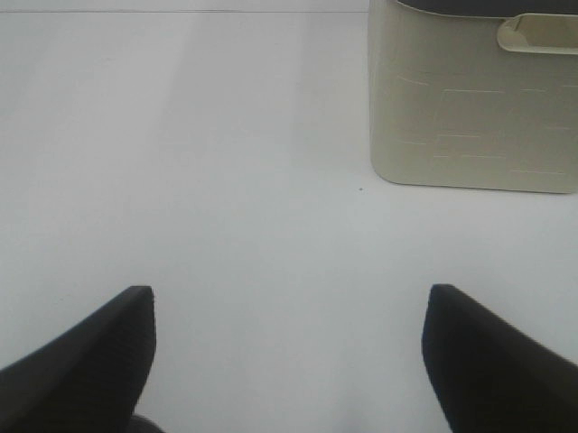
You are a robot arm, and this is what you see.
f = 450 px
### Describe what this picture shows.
A beige bin sits at the top right of a mostly empty white surface, with dark gripper fingers reaching in from the bottom corners.

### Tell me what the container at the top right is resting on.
a white surface

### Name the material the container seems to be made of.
plastic, it seems

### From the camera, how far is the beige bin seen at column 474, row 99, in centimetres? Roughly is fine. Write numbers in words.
thirty-six centimetres

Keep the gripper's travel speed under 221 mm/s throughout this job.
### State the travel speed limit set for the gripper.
221 mm/s

